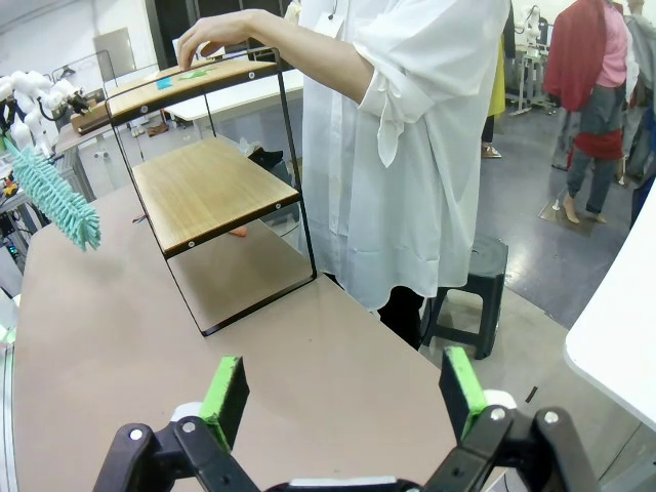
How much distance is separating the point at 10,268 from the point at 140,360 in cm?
227.0

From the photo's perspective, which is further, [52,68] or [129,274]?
[52,68]

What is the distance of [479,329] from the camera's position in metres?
1.514

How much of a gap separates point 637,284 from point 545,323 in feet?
3.682

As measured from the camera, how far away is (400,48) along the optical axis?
0.385m

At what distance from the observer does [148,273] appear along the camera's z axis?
0.675m

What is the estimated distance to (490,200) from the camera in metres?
2.367

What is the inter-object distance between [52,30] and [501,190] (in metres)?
6.649

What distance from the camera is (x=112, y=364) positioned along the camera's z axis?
497 mm

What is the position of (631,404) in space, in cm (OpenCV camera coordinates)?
(39.2, 19.3, 33.1)

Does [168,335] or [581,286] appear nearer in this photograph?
[168,335]

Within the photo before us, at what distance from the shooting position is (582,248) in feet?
6.019

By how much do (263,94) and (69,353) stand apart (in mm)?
1676

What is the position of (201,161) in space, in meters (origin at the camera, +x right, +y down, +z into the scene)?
(-0.243, -0.178, 0.665)

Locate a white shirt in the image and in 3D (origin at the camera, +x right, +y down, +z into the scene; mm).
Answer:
[410, 144], at (117, -157, 500)

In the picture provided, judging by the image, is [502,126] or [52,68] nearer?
[502,126]

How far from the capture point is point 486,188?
249.6 centimetres

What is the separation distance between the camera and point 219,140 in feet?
2.429
